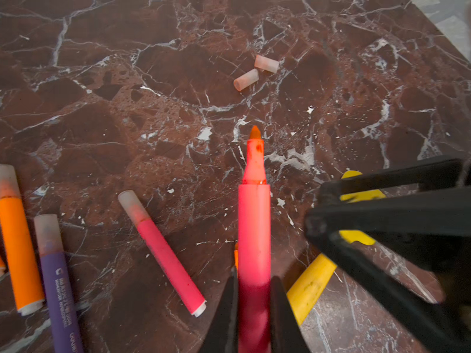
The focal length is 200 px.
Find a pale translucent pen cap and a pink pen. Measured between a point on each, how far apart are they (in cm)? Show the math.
Pale translucent pen cap: pixel (128, 199), depth ~ 19.9 cm
Pink pen: pixel (177, 275), depth ~ 18.6 cm
Difference in the image plane ~ 8.5 cm
Depth difference = 19.9 - 18.6 = 1.3 cm
Total distance = sqrt(difference in the image plane**2 + depth difference**2) = sqrt(8.5**2 + 1.3**2) = 8.6 cm
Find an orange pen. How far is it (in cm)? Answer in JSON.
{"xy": [20, 253], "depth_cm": 17.0}
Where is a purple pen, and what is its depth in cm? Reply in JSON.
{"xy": [67, 340], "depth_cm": 15.7}
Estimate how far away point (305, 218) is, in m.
0.099
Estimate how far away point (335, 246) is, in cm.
9.3
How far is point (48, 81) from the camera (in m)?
0.239
